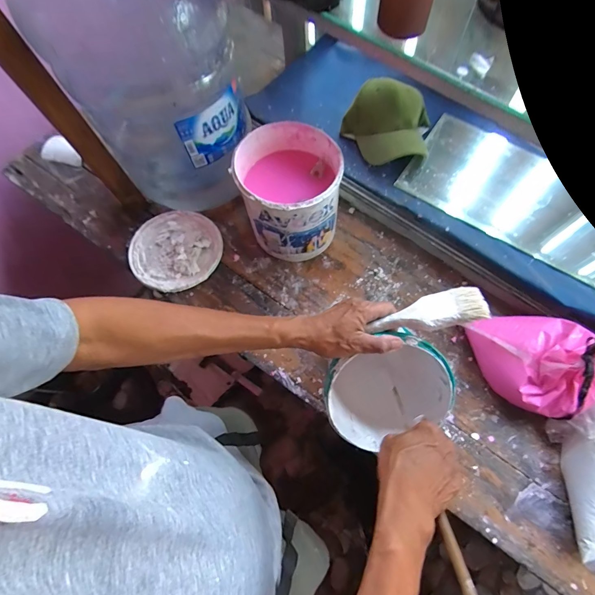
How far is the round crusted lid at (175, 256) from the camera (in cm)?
65.9
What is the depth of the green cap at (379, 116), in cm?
71.9
